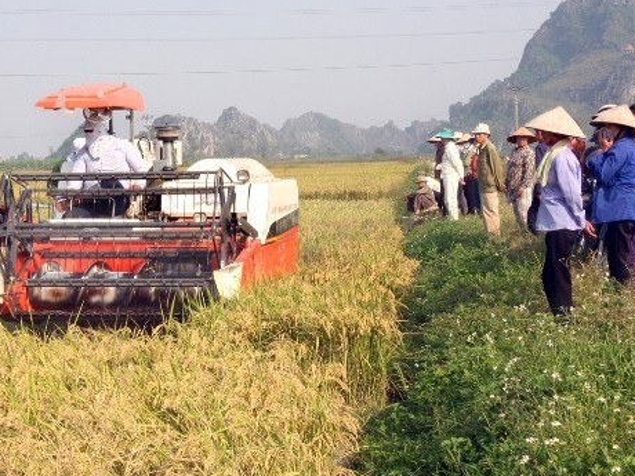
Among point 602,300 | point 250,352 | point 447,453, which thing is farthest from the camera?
point 602,300

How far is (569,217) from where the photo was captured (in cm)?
700

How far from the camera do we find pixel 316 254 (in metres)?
12.4

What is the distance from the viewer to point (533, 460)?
12.8ft

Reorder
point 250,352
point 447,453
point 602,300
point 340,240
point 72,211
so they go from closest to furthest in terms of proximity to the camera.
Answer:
point 447,453 < point 250,352 < point 602,300 < point 72,211 < point 340,240

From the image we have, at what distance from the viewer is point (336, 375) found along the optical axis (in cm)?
580

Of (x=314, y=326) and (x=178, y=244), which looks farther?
(x=178, y=244)

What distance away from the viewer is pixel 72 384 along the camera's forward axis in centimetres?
513

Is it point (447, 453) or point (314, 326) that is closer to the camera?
point (447, 453)

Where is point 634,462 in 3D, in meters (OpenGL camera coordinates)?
(1.13, -0.81, -3.67)

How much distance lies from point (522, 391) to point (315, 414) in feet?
3.17

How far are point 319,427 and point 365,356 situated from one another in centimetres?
165

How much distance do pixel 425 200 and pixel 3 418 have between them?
15.4 m

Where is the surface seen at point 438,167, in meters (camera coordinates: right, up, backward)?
(2.01, 1.17, -17.09)

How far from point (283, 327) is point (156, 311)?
121 centimetres

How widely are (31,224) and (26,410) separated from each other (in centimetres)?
326

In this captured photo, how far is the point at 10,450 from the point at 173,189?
13.4ft

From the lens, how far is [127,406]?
451 centimetres

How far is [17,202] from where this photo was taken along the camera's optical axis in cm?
804

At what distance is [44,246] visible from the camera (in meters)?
7.85

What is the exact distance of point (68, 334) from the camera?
19.7 ft

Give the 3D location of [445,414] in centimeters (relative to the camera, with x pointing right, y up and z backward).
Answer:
(62, -85, -494)

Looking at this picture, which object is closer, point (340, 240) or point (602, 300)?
point (602, 300)
